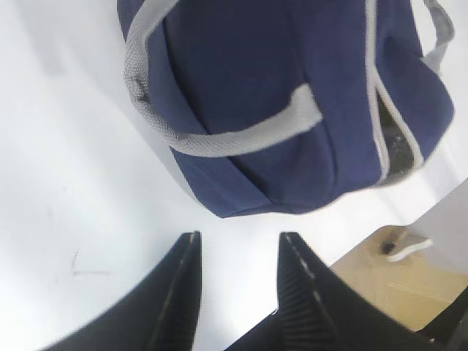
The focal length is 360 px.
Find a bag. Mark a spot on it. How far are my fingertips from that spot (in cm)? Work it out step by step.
Where the fingertips would meet: at (242, 269), depth ≈ 12.0 cm
Bag: at (289, 105), depth ≈ 18.3 cm
Forward = object depth − fingertip depth = 18.3 − 12.0 = 6.3 cm
Right of the fingertips ≈ 2.6 cm
Down from the fingertips ≈ -6.5 cm
Distance = √(forward² + right² + down²) = √(6.3² + 2.6² + (-6.5)²) = 9.4 cm
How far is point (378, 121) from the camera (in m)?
0.214
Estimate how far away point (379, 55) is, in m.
0.250
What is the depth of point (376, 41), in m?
0.245
